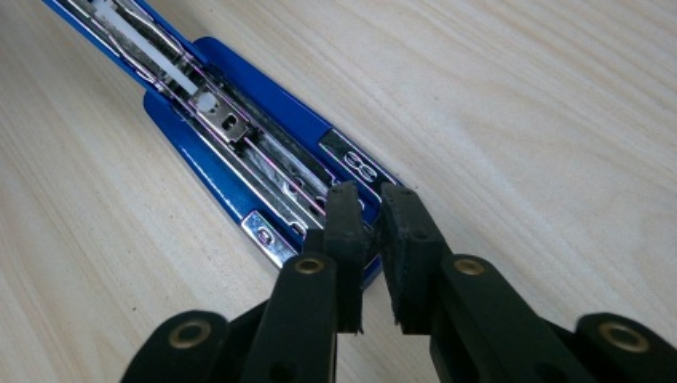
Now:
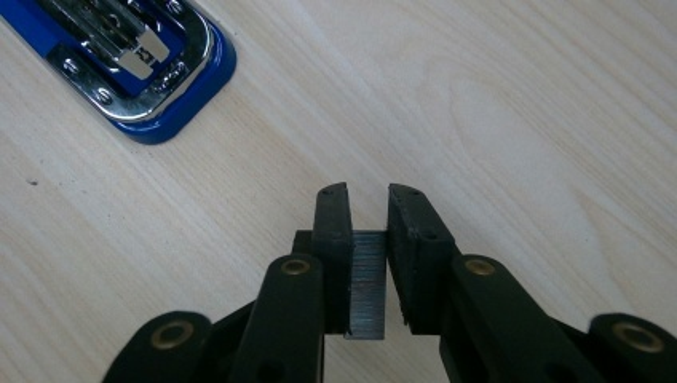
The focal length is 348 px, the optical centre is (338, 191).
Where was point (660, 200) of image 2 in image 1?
out of view
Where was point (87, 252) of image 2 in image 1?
out of view
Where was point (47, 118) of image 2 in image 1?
[225, 273]
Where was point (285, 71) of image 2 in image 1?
[472, 229]
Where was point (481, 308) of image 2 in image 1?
on the gripper
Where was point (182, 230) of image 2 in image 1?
out of view
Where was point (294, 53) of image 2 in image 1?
[481, 209]
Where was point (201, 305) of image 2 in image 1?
out of view
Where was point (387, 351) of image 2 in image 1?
out of view
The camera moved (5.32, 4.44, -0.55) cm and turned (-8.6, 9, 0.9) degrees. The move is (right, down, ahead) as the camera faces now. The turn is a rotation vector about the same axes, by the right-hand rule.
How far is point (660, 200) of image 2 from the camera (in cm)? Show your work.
In image 1: out of view, so can't triangulate
Estimated depth ≈ 14.4 cm
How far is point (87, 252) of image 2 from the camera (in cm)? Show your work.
In image 1: out of view, so can't triangulate
Estimated depth ≈ 13.9 cm
